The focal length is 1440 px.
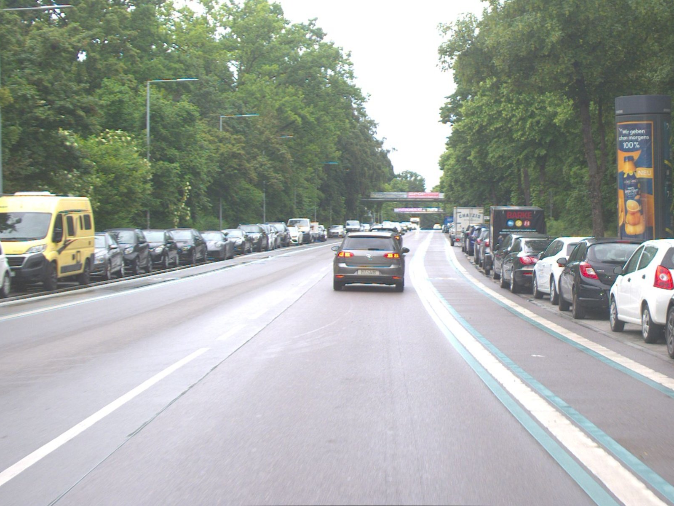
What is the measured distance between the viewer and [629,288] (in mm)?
22225

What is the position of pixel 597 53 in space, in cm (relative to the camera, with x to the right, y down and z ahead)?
(756, -576, 4182)

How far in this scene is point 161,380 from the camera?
1442cm

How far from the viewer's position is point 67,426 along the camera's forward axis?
11.2 m

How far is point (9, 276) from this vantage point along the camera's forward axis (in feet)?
109

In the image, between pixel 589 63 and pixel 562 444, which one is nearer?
pixel 562 444

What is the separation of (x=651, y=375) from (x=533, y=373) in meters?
1.30

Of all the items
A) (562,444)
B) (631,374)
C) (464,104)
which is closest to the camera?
(562,444)

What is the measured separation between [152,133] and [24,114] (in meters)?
22.8

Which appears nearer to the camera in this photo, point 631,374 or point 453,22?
point 631,374

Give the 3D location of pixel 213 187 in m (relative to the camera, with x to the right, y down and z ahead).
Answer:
(-6.69, -3.52, 78.46)

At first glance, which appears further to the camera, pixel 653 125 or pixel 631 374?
pixel 653 125

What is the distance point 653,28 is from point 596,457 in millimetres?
33734

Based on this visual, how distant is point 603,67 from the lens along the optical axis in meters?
43.1

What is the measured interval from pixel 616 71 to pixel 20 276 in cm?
1958

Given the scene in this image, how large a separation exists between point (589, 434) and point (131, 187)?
4953 centimetres

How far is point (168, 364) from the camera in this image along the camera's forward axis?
16305 mm

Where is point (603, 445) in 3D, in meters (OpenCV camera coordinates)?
(1.95, 1.40, 10.56)

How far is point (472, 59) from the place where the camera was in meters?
43.9

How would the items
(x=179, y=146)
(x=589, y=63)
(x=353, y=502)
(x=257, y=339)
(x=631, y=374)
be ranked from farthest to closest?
(x=179, y=146) → (x=589, y=63) → (x=257, y=339) → (x=631, y=374) → (x=353, y=502)

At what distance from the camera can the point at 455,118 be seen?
7907 centimetres

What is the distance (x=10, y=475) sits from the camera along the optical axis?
8.95 meters

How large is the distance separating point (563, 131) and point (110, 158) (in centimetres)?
2173
